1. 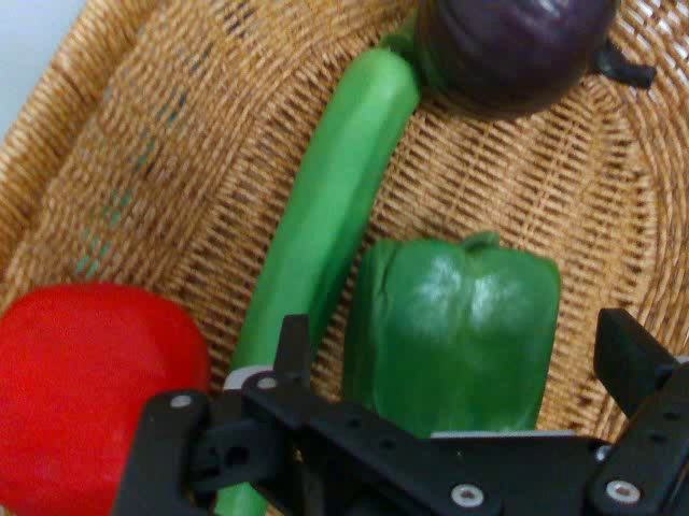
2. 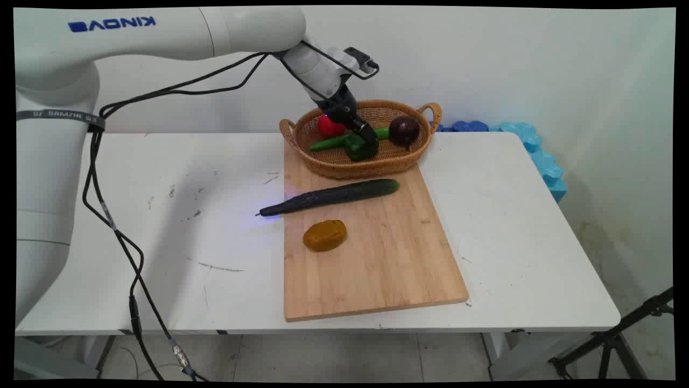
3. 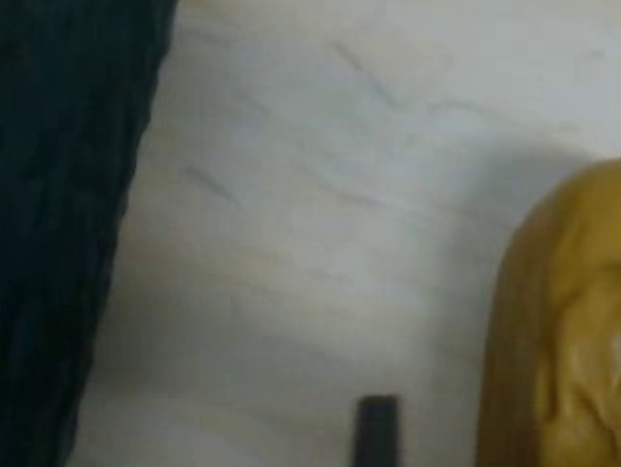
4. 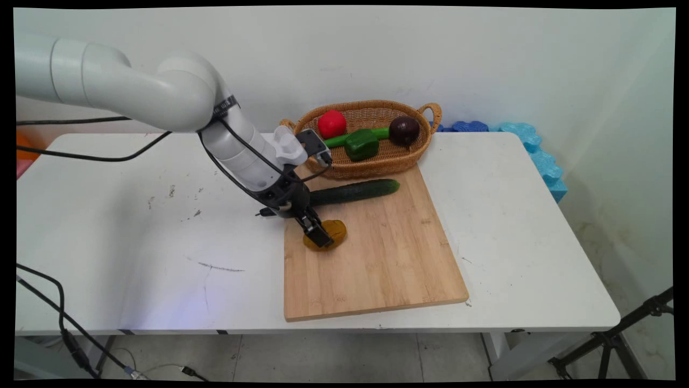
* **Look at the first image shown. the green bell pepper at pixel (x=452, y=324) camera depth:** 19.5 cm
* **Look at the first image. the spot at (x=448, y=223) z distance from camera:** 25.1 cm
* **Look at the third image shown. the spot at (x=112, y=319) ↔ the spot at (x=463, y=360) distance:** 6.5 cm
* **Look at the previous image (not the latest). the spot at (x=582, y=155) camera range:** 21.8 cm
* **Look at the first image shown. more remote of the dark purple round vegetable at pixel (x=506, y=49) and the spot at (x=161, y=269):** The spot at (x=161, y=269)
